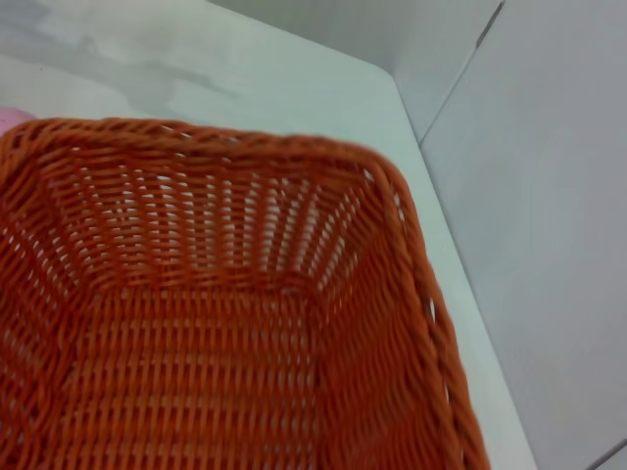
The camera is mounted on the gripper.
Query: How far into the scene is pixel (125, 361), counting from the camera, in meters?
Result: ~0.329 meters.
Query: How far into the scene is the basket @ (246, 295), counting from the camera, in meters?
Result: ~0.391 meters.
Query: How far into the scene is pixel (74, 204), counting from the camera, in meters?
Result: ~0.311 meters.
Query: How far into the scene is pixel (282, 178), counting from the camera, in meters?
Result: ~0.334 meters.
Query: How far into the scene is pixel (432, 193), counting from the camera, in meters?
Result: ~0.606 meters.
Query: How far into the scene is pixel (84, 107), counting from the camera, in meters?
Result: ~0.489 meters.
